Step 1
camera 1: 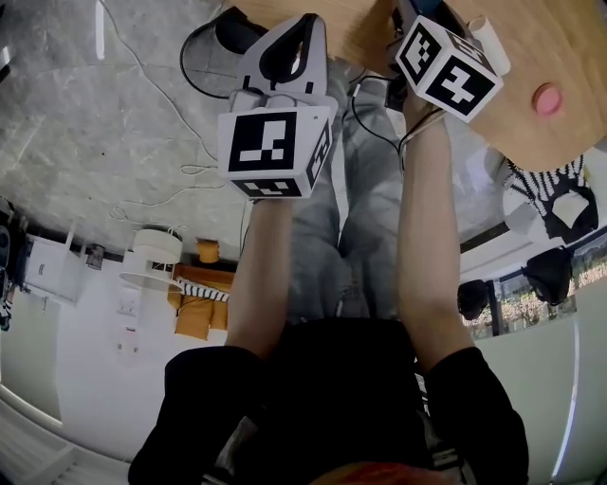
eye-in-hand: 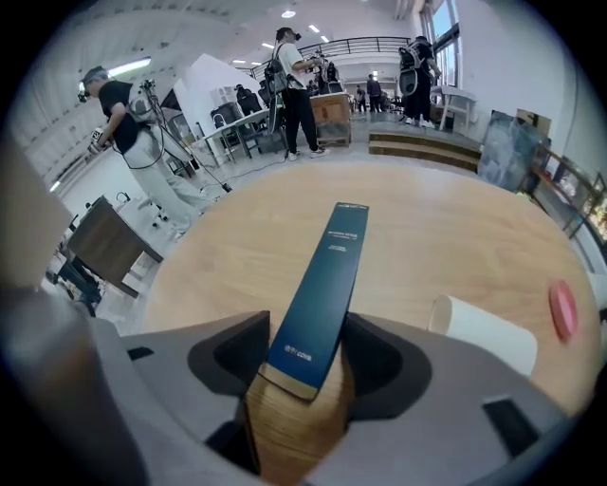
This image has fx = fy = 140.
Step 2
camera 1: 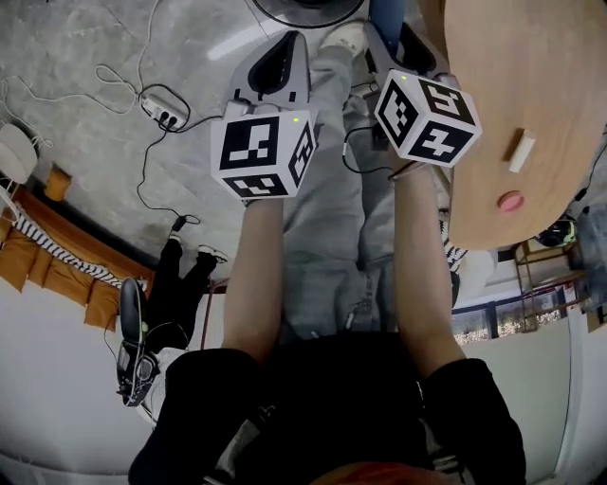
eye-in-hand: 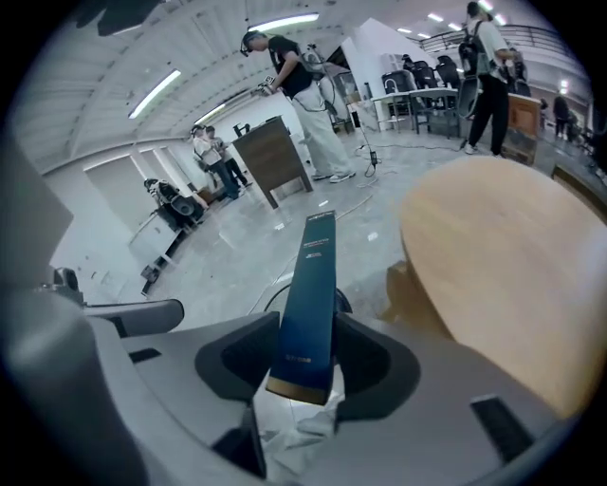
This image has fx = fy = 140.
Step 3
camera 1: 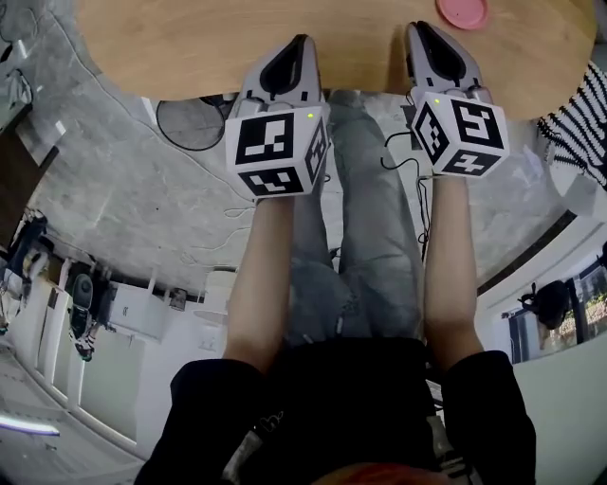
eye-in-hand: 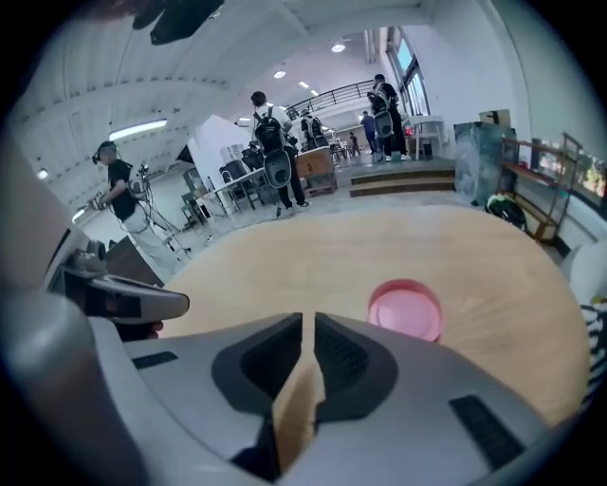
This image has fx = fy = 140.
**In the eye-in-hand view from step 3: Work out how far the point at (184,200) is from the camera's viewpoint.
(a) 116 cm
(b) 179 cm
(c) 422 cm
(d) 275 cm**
c

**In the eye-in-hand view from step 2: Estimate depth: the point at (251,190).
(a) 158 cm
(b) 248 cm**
b

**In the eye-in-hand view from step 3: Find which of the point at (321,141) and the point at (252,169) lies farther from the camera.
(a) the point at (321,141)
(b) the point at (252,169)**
b

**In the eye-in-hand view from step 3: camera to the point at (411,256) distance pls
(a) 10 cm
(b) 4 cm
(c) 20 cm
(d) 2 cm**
c

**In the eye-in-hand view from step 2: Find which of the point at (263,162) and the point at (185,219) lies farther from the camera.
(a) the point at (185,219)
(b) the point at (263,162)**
a

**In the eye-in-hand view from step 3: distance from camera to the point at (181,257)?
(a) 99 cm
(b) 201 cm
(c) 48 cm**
b

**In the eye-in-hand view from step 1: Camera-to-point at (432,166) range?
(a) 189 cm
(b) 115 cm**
b

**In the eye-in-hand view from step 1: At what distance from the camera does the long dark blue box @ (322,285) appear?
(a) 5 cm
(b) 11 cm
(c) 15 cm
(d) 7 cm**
b

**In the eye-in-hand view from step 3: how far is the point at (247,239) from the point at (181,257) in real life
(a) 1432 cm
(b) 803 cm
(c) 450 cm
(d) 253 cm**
d

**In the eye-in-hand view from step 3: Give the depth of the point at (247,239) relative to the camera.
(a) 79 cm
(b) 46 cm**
b

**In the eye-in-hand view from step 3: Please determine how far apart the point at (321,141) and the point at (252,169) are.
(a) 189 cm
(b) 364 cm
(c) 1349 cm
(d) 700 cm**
a

